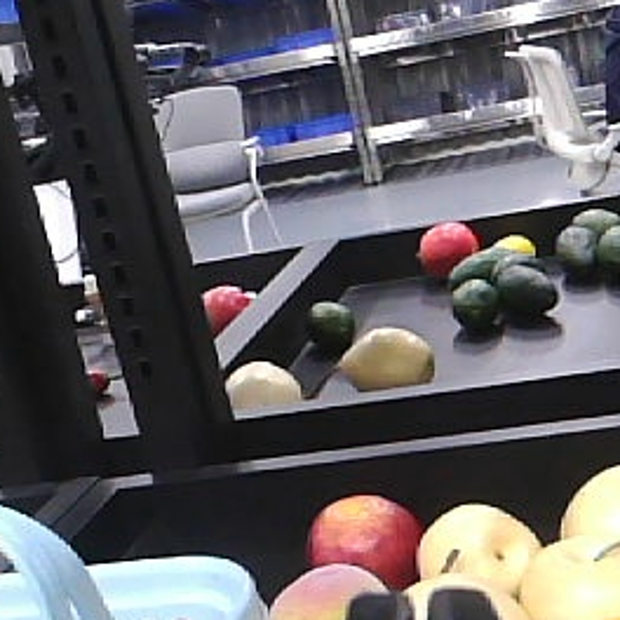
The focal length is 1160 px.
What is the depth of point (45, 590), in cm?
34.6
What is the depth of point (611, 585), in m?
0.61
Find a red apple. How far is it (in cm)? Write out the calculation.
Location: (449, 245)
Edge pixels: (421, 266), (466, 228)
Apparent span = sqrt((466 - 421)^2 + (266 - 228)^2) = 59 px
True span: about 7.8 cm
Distance = focal length * true span / apparent span = 1160 * 7.8 / 59 = 153.4 cm
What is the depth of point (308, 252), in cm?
158.0
